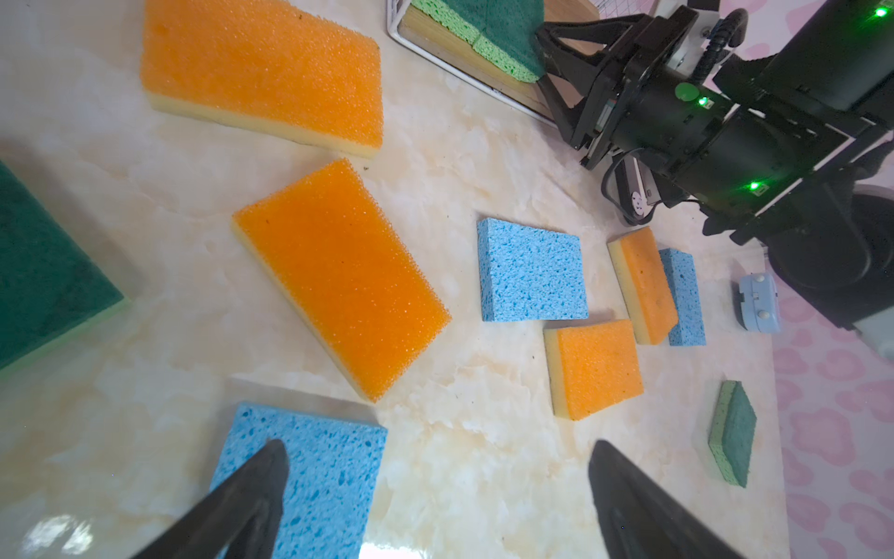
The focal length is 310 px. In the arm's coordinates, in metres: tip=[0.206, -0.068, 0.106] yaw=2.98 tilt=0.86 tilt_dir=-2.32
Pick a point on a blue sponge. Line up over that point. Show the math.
Blue sponge: at (529, 261)
Going straight down, the gripper lands at: (335, 410)
Gap right in the picture ≈ 0.148 m
Gap up in the picture ≈ 0.099 m
Picture right, in the arm's axes = (cos(yaw), sin(yaw)) = (cos(2.98), sin(2.98)) = (-0.987, 0.161)
Picture up, in the arm's axes = (-sin(yaw), cos(yaw)) = (-0.161, -0.987)
Move = gap right × picture right + gap up × picture up = 0.148 × (-0.987, 0.161) + 0.099 × (-0.161, -0.987) = (-0.162, -0.074) m
Goal = tip + move = (0.206, -0.068) + (-0.162, -0.074) = (0.044, -0.142) m
Length of the move = √((-0.162)² + (-0.074)²) = 0.178 m
Lined up before moving (within 0.02 m)? 0.178 ≥ 0.02, so no
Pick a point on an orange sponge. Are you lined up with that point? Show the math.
Orange sponge: at (318, 231)
Going straight down, the gripper lands at: (335, 410)
Gap right in the picture ≈ -0.021 m
Gap up in the picture ≈ 0.089 m
Picture right, in the arm's axes = (cos(yaw), sin(yaw)) = (cos(2.98), sin(2.98)) = (-0.987, 0.161)
Picture up, in the arm's axes = (-sin(yaw), cos(yaw)) = (-0.161, -0.987)
Move = gap right × picture right + gap up × picture up = -0.021 × (-0.987, 0.161) + 0.089 × (-0.161, -0.987) = (0.006, -0.091) m
Goal = tip + move = (0.206, -0.068) + (0.006, -0.091) = (0.212, -0.159) m
Length of the move = √(0.006² + (-0.091)²) = 0.091 m
Lined up (within 0.02 m)? 0.091 ≥ 0.02, so no
